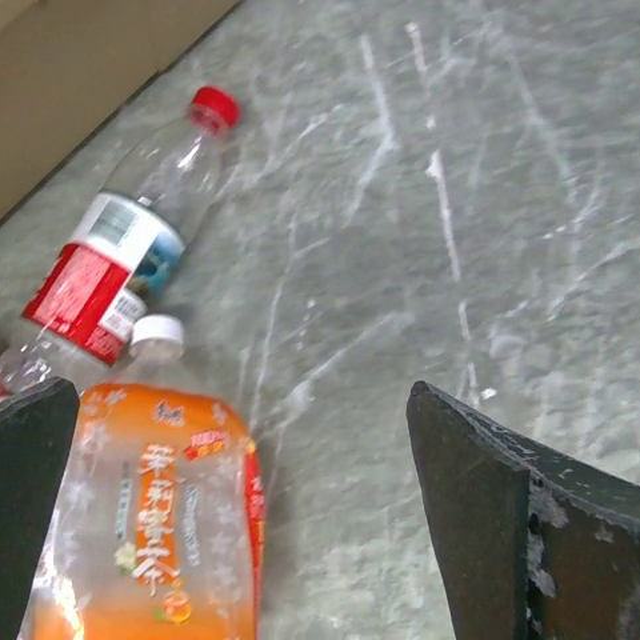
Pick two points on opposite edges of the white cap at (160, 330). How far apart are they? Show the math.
Physical span ≈ 2.9 cm
Opposite edges: (134, 330), (183, 330)
Apparent span = 183 − 134 = 49 px
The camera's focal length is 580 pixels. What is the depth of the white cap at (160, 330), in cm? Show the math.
Depth = focal length × physical span / apparent span = 580 × 2.9 / 49 = 34.3 cm
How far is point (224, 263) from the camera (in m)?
0.39
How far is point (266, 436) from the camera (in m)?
0.36
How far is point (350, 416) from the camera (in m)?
0.37
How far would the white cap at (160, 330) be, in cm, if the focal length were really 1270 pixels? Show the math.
Depth = focal length × physical span / apparent span = 1270 × 2.9 / 49 = 75.2 cm
